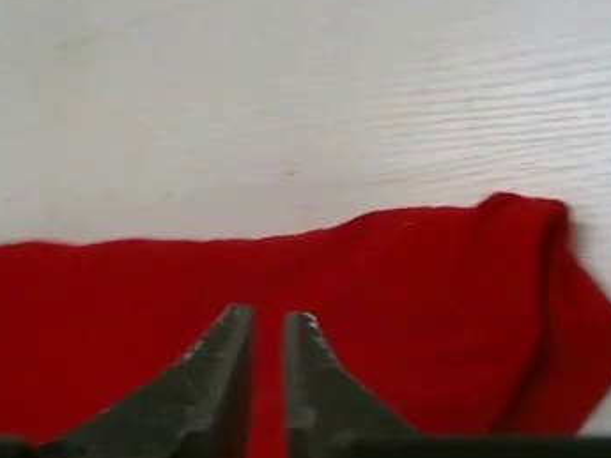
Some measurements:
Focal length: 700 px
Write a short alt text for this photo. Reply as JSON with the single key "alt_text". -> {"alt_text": "Red fabric lying on a pale surface, with dark gripper fingers at the bottom edge"}
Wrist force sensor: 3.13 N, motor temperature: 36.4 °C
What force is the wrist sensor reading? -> The wrist force sensor reads 3.13 N.
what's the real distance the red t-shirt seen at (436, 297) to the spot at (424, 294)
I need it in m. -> 0.005
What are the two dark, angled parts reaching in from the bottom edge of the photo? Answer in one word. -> Gripper
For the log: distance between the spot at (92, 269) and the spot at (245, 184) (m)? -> 0.098
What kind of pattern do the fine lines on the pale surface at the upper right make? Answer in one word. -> Stripes
